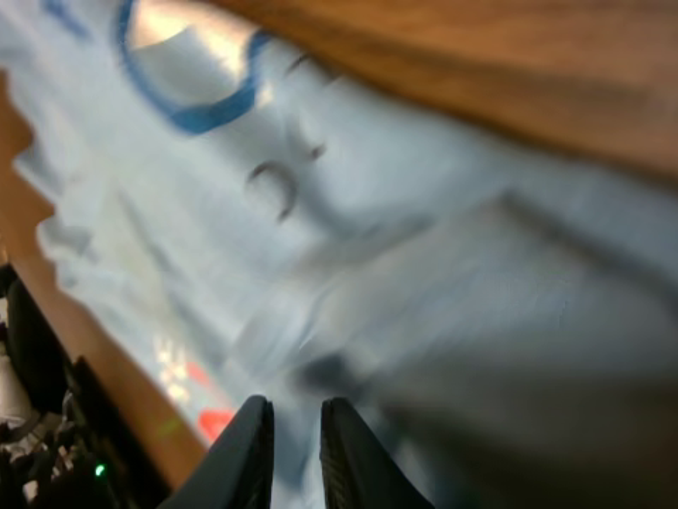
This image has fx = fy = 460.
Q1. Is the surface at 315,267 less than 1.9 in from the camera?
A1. no

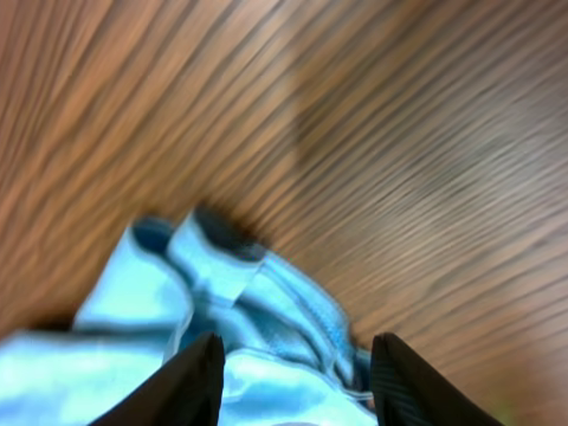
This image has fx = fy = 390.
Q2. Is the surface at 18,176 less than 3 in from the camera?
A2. no

